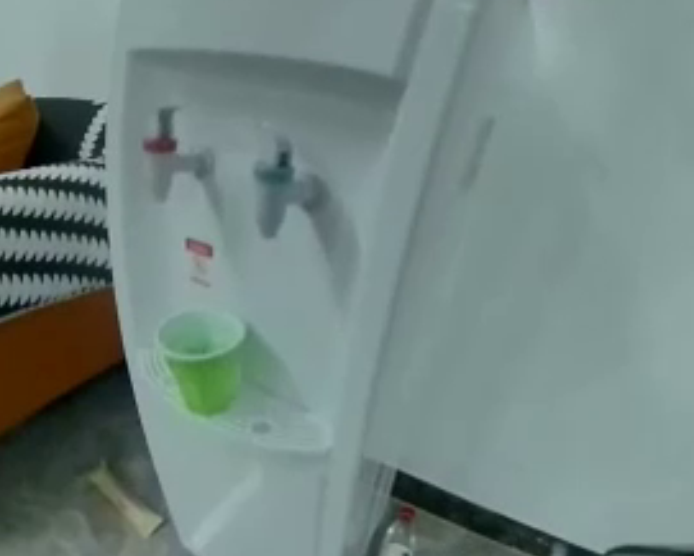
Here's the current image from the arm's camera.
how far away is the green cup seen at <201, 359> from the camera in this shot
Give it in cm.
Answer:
30.6
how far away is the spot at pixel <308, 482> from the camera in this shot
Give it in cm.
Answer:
35.4
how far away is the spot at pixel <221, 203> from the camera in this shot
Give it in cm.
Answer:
34.3
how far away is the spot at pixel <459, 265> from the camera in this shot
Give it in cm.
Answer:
54.5
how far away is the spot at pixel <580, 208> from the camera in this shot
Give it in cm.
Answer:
44.5
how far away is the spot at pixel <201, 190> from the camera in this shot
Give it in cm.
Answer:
35.0
